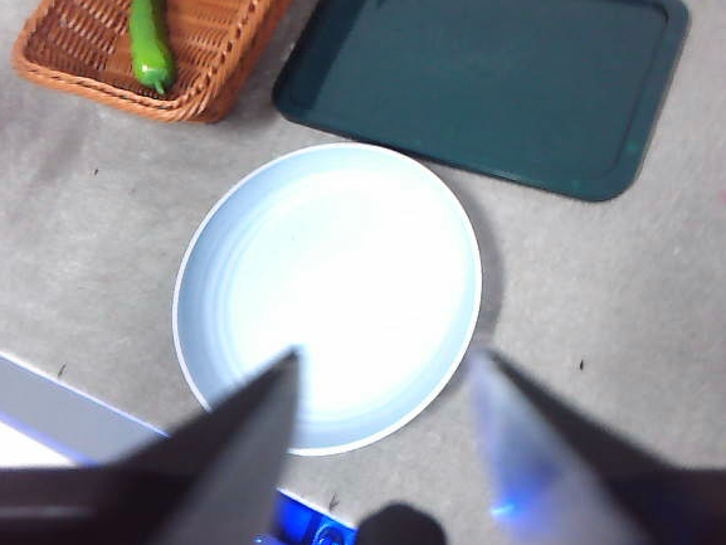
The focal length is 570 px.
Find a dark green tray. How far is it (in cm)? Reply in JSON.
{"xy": [481, 68], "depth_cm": 40.1}
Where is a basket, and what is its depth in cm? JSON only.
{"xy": [97, 68], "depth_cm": 48.5}
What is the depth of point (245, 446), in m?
0.09
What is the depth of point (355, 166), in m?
0.40
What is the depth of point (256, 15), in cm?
39.3
